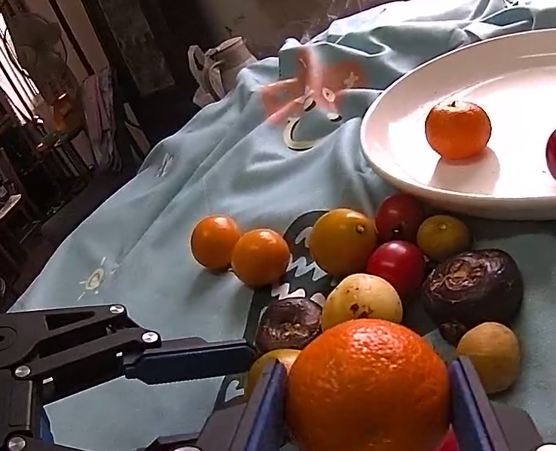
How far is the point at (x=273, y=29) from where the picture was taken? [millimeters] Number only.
1540

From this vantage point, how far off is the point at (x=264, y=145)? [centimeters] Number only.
44.5

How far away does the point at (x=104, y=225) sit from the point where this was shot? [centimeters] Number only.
50.1

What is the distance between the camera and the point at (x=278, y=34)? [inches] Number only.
60.1

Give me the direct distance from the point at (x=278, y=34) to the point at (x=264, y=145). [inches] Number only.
48.5

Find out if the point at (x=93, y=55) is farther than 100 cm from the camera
Yes

